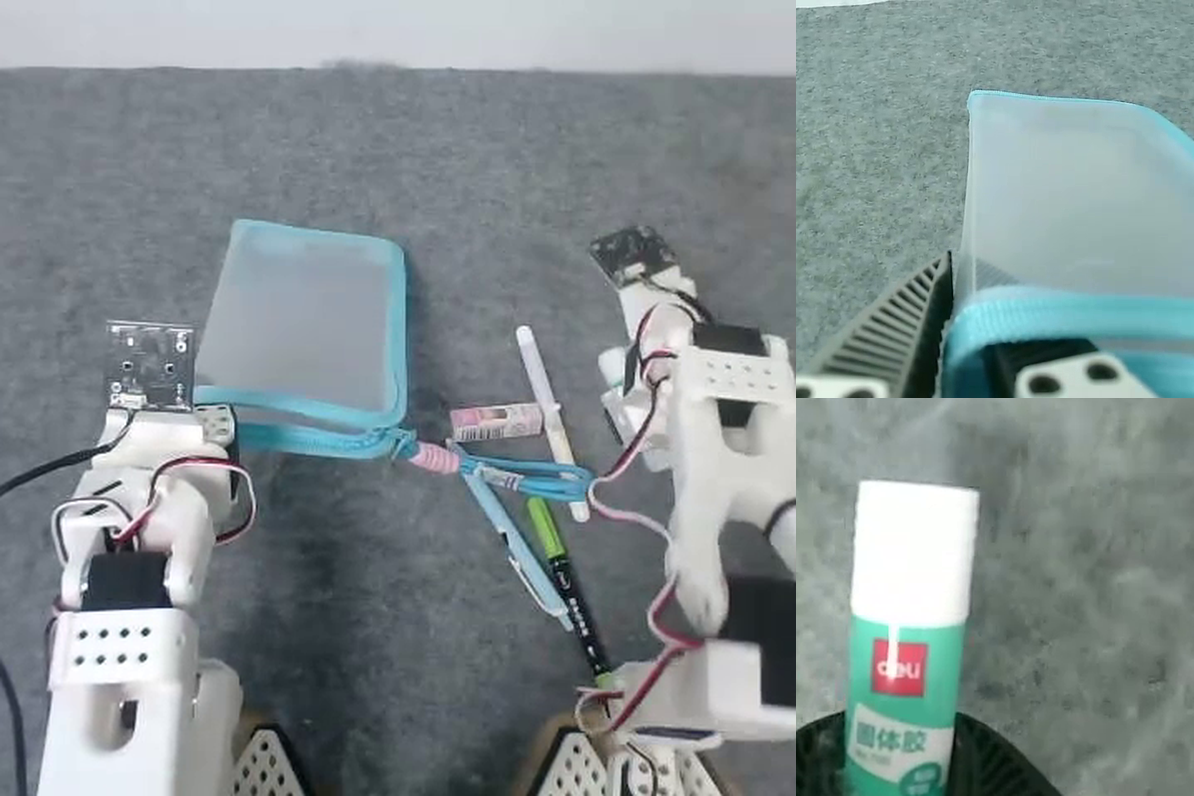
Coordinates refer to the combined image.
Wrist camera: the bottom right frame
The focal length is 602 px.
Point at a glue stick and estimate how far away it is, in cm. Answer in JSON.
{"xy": [899, 717], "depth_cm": 11.3}
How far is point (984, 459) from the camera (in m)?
0.138
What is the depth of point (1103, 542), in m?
0.143
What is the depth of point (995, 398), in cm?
13.5
